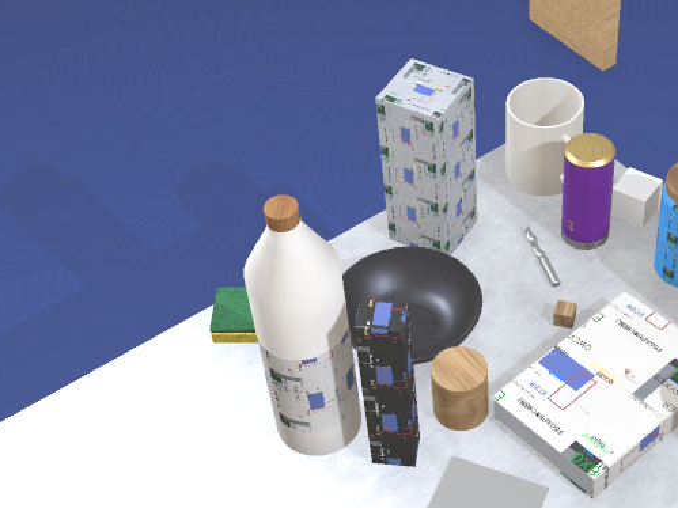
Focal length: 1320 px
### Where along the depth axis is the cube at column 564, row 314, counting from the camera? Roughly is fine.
~1.4 m

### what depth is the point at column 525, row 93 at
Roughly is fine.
~1.5 m

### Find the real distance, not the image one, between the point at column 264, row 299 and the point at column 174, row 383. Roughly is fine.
~0.3 m

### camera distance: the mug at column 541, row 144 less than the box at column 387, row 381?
No

